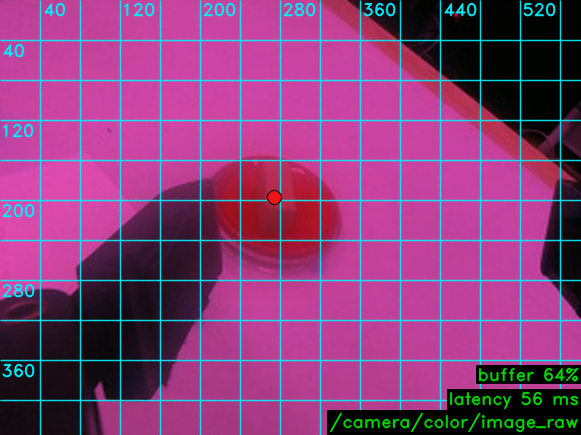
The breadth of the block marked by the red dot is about 1.8 centimetres.
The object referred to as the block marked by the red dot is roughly 4.1 centimetres long.
